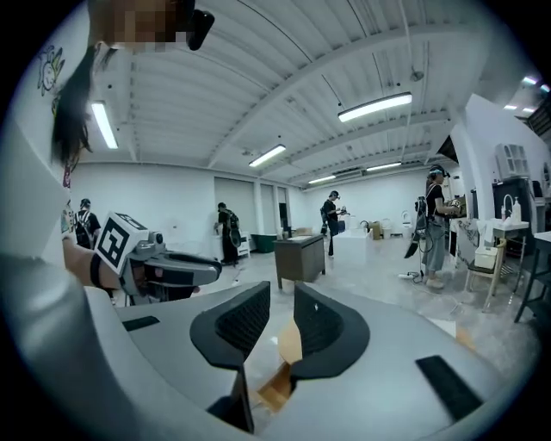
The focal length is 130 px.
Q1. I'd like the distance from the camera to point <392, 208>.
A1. about 4.14 m

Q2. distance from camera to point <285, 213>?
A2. about 5.66 m

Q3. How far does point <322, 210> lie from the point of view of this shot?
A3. about 3.27 m

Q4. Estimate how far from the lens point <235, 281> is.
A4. about 2.20 m

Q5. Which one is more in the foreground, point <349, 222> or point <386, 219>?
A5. point <386, 219>

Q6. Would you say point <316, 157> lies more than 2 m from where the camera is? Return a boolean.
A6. true

